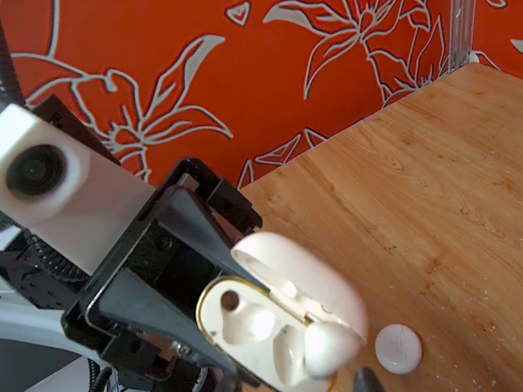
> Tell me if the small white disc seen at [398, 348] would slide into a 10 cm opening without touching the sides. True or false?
true
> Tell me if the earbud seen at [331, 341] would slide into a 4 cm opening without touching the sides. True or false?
true
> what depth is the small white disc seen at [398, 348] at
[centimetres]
The depth is 40.7 cm.
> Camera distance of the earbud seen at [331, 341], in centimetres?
12.0 cm or so.
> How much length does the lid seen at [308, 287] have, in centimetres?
I'd put the lid seen at [308, 287] at 5.0 cm.
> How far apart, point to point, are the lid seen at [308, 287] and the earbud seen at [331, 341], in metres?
~0.017 m
